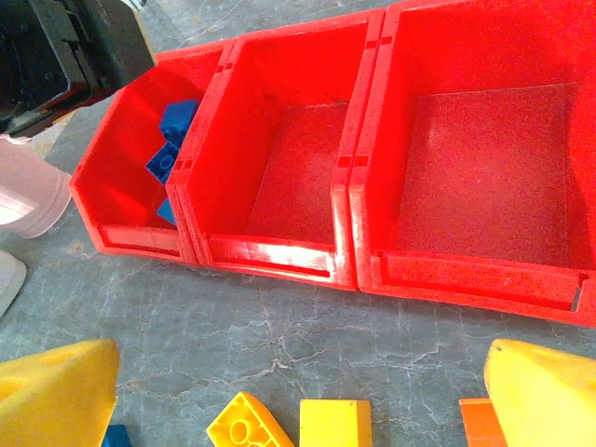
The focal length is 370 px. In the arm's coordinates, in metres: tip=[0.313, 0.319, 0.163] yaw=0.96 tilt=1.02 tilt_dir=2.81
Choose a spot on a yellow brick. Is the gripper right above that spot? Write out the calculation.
Yellow brick: pixel (330, 423)
Going straight down, the gripper lands at: (404, 392)
Offset right in the image ≈ -0.035 m
Offset up in the image ≈ -0.016 m
Image right, in the arm's axes = (cos(yaw), sin(yaw)) = (cos(0.96), sin(0.96)) = (0.574, 0.819)
Image up, in the arm's axes = (-sin(yaw), cos(yaw)) = (-0.819, 0.574)
Move = offset right × image right + offset up × image up = -0.035 × (0.574, 0.819) + (-0.016) × (-0.819, 0.574) = (-0.007, -0.038) m
Goal = tip + move = (0.313, 0.319) + (-0.007, -0.038) = (0.306, 0.281) m
Length of the move = √((-0.007)² + (-0.038)²) = 0.039 m
Lined up (within 0.02 m)? 0.039 ≥ 0.02, so no
